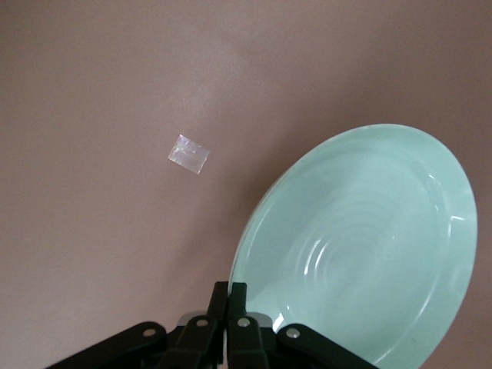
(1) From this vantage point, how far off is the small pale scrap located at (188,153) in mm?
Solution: ~253 millimetres
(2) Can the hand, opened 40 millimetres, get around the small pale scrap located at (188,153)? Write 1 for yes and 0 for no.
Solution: 1
